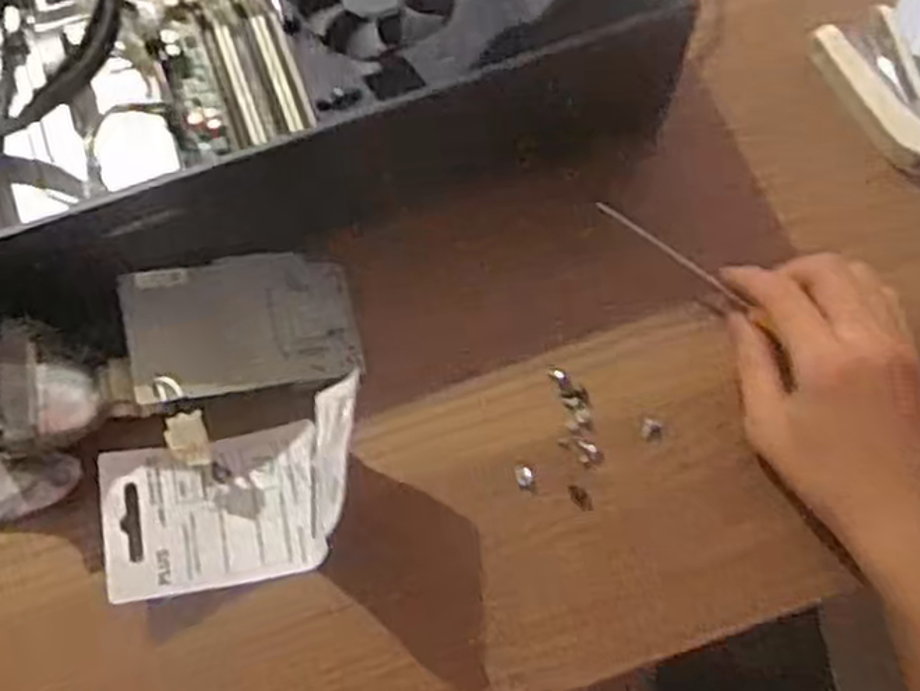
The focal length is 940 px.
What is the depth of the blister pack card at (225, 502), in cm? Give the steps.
Endpoints: (110, 602), (357, 371)
True span ≈ 15.9 cm
Apparent span = √((357 - 110)² + (602 - 371)²) = 338 px
Depth = focal length · true span / apparent span = 940 · 15.9 / 338 = 44.2 cm
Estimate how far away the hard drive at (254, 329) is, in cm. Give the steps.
Endpoints: (126, 340), (352, 308)
True span ≈ 10.9 cm
Apparent span = √((352 - 126)² + (340 - 308)²) = 228 px
Depth = focal length · true span / apparent span = 940 · 10.9 / 228 = 44.9 cm
